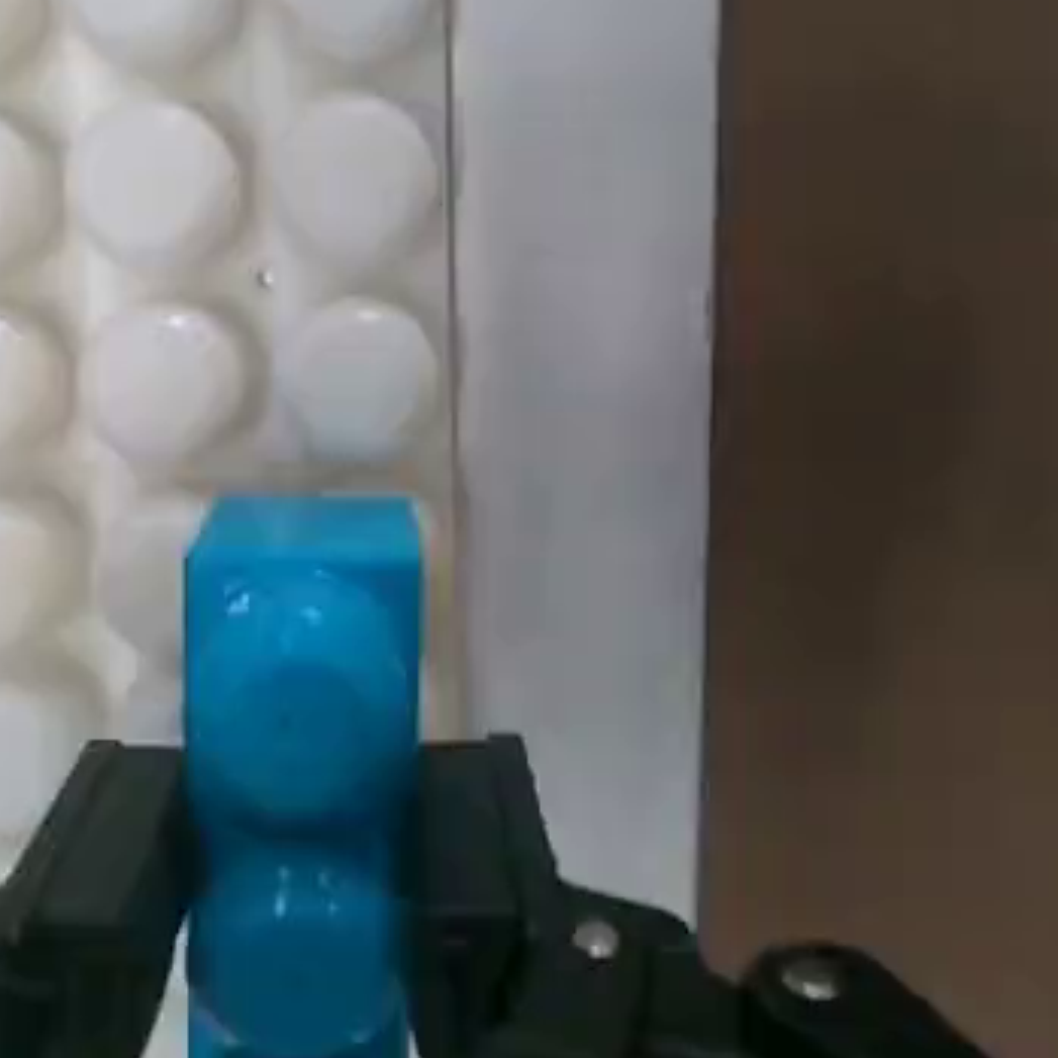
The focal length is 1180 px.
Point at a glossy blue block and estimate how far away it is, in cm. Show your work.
Pixel: (304, 586)
Endpoints: (195, 818), (398, 818)
Apparent span = 398 - 195 = 203 px
True span ≈ 2.2 cm
Distance from the camera = focal length * true span / apparent span = 1180 * 2.2 / 203 = 12.8 cm
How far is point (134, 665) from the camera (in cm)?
19.9
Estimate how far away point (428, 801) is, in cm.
12.8
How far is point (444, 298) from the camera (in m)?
0.197
